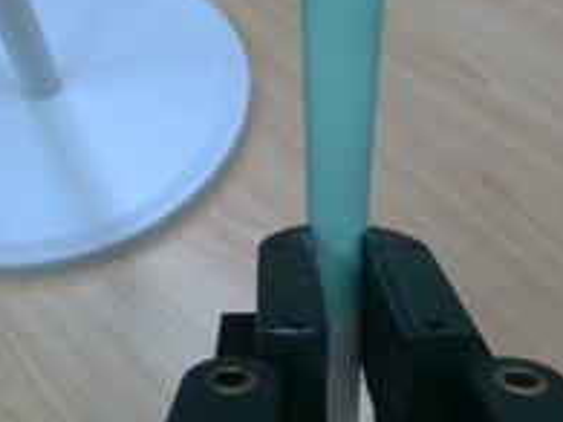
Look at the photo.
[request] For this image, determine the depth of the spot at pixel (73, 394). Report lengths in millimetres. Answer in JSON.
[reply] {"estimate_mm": 245}
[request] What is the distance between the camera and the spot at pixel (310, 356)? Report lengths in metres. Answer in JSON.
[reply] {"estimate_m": 0.074}
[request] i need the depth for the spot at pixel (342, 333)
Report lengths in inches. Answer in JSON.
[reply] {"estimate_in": 4.2}
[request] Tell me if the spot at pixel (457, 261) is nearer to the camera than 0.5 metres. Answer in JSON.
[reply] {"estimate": true}
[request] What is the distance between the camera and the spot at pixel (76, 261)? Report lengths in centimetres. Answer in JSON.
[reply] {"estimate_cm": 27.3}
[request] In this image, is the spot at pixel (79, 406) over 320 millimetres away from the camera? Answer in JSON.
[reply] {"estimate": false}
